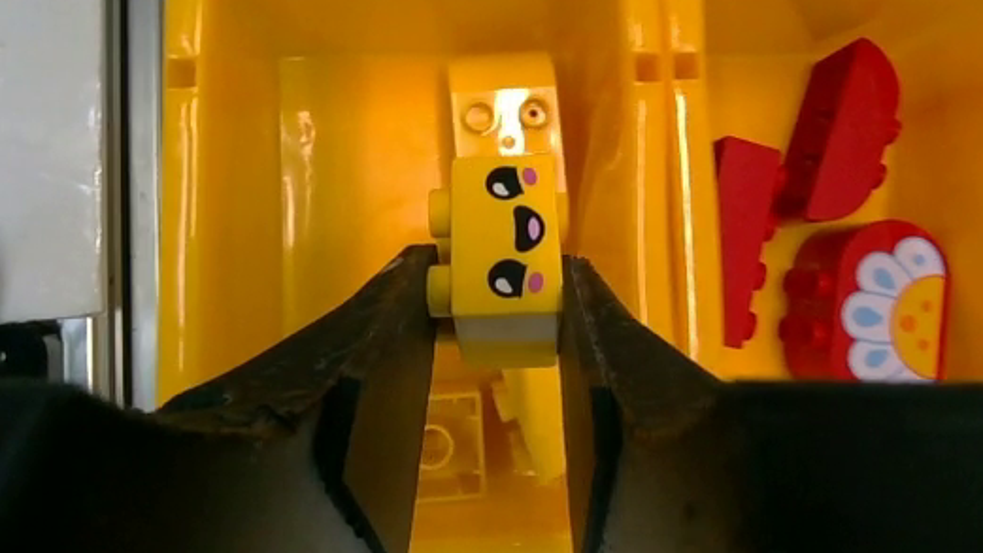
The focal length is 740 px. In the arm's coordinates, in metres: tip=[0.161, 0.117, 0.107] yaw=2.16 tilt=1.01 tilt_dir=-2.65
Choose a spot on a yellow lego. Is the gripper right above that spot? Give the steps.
Yellow lego: at (497, 212)
Spot straight below the gripper: (494, 272)
Gap right in the image ≈ -0.001 m
Gap up in the image ≈ 0.011 m
Image right, in the arm's axes = (cos(yaw), sin(yaw)) = (cos(2.16), sin(2.16)) = (-0.556, 0.831)
Image up, in the arm's axes = (-sin(yaw), cos(yaw)) = (-0.831, -0.556)
Move = gap right * image right + gap up * image up = -0.001 * (-0.556, 0.831) + 0.011 * (-0.831, -0.556) = (-0.009, -0.007) m
New position = tip + move = (0.161, 0.117) + (-0.009, -0.007) = (0.152, 0.110) m
Length of the move = sqrt((-0.009)^2 + (-0.007)^2) = 0.011 m
Lined up (within 0.02 m)? 0.011 < 0.02, so yes
